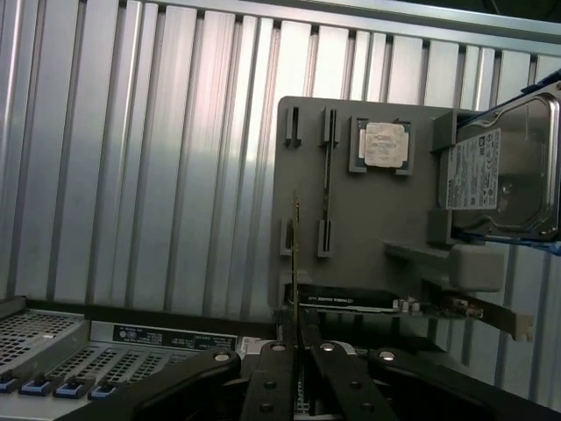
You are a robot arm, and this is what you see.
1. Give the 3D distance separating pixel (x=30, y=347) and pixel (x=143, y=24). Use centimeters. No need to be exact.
32
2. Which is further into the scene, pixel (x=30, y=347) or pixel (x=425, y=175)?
pixel (x=425, y=175)
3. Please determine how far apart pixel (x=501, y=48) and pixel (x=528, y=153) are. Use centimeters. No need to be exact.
21
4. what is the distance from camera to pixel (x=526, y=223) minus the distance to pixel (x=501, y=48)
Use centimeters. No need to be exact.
-14
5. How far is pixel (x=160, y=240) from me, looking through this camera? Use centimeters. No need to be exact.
35
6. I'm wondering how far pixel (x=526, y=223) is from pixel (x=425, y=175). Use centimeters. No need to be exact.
13
